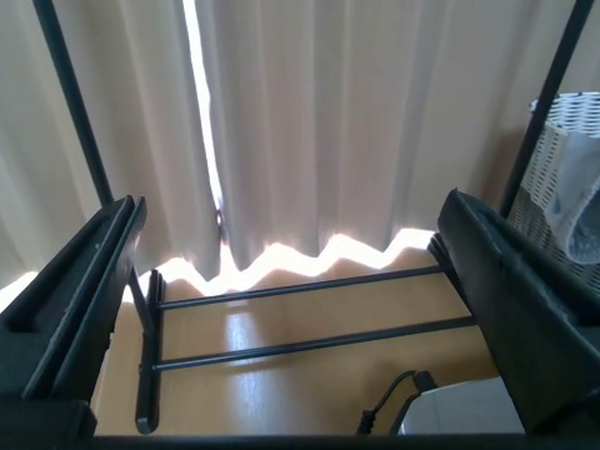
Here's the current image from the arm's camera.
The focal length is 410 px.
Q1. Less than 100 centimeters from the camera: is that where the spot at column 155, row 99 is?
A1. Yes.

Q2. Less than 48 centimeters from the camera: is that where the spot at column 1, row 260 is?
A2. No.

Q3. Less than 100 centimeters from the camera: is that where the spot at column 509, row 59 is?
A3. Yes.

Q4. Less than 50 centimeters from the camera: is that where the spot at column 151, row 88 is?
A4. No.

